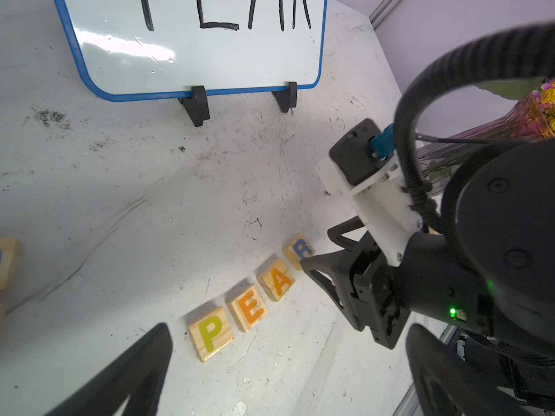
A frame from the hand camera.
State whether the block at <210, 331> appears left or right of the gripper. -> It's left for the block at <210, 331>.
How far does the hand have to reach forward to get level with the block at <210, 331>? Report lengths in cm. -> 6.8 centimeters in the pointing direction.
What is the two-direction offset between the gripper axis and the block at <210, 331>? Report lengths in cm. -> Go 6.9 centimeters to the left and 9.0 centimeters down.
